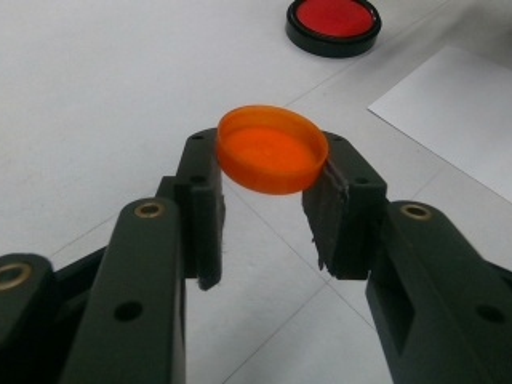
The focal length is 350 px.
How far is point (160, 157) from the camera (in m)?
0.194
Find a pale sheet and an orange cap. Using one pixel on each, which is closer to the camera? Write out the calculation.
Pale sheet: at (492, 120), depth ≈ 21.5 cm
Orange cap: at (271, 149), depth ≈ 10.6 cm
Depths: 10.6 < 21.5
Answer: orange cap
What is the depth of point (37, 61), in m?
0.238
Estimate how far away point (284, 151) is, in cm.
10.6
